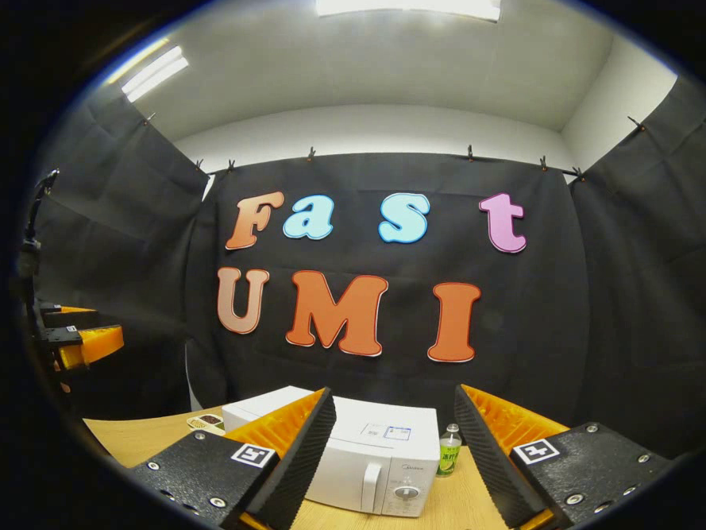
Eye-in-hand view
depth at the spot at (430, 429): 0.38 m
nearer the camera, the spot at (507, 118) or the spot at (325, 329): the spot at (325, 329)
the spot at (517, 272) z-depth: 0.74 m
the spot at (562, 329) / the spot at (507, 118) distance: 2.21 m
